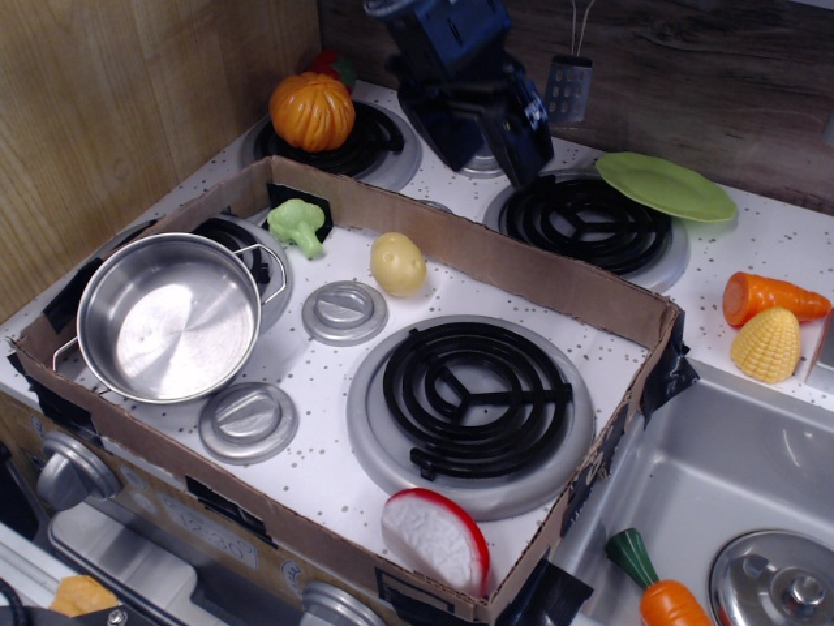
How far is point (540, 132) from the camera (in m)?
0.386
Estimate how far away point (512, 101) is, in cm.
36.1
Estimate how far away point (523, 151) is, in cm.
38.6
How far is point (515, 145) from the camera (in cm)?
37.0
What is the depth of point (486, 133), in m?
0.373
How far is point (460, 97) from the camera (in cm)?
39.1
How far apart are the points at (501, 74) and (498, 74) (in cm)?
0.2
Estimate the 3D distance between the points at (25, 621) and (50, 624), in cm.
0.8
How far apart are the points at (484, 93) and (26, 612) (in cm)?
28.7
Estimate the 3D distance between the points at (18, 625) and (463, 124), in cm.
30.9
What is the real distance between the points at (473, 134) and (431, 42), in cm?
8.7
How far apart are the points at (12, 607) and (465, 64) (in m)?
0.286
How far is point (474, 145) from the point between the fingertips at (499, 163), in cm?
2.7
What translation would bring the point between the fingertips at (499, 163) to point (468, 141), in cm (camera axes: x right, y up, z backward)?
-1.6, 1.5, -1.6
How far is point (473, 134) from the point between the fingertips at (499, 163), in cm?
2.9
